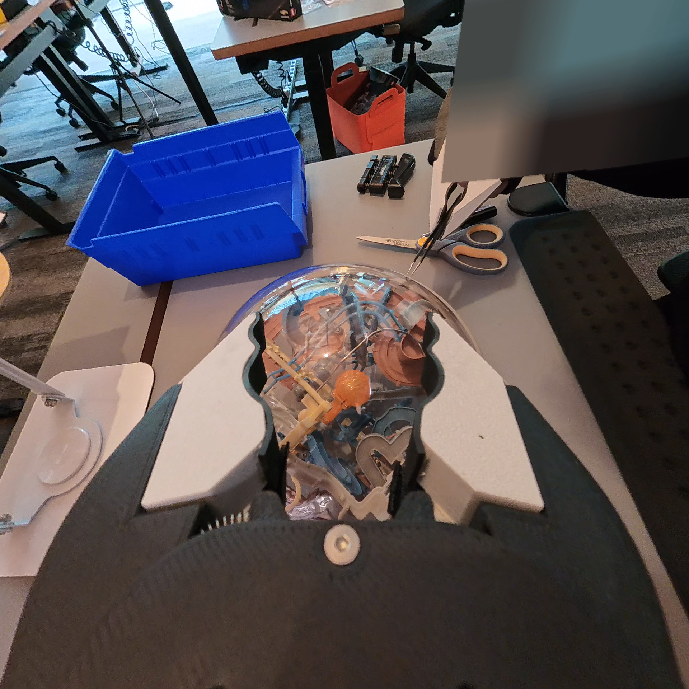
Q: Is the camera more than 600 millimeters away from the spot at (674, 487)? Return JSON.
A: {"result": false}
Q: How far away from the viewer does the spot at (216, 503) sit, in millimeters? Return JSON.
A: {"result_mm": 61}
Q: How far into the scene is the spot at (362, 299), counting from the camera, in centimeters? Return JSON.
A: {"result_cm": 18.9}
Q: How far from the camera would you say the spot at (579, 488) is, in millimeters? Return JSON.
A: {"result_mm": 61}
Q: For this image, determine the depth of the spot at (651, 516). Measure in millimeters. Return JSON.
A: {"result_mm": 234}
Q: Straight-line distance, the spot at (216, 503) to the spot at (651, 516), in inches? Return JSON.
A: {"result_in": 13.5}
